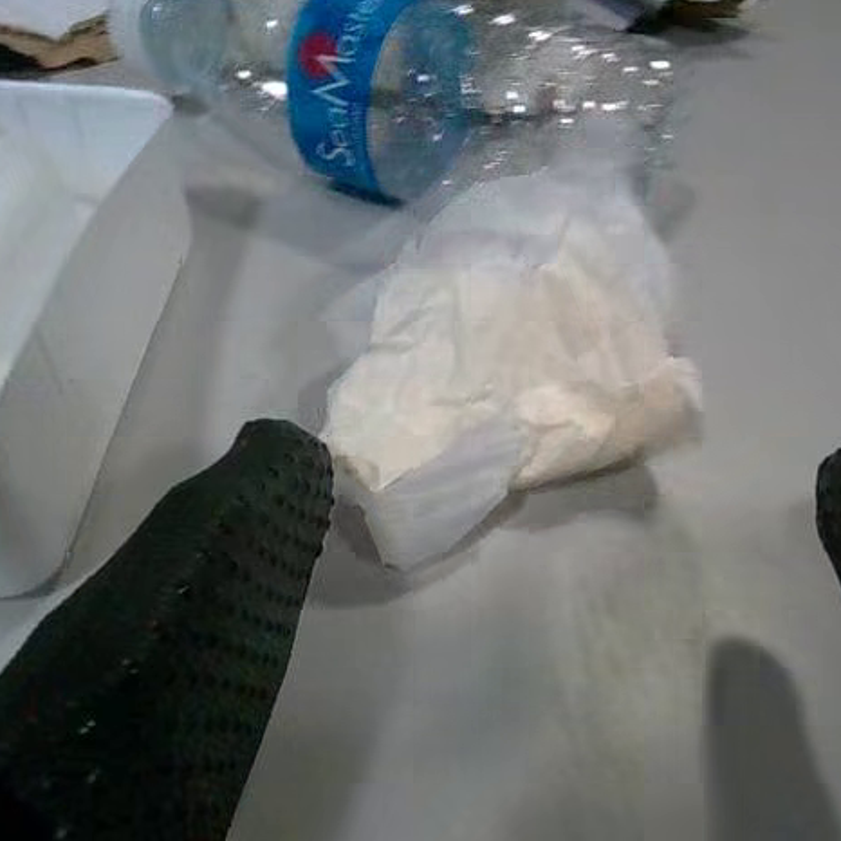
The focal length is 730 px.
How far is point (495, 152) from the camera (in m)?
0.166
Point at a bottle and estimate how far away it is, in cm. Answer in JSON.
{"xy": [403, 91], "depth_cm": 16.7}
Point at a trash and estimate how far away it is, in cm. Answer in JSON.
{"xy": [518, 367], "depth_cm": 11.8}
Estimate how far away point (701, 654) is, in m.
0.108
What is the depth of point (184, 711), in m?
0.062
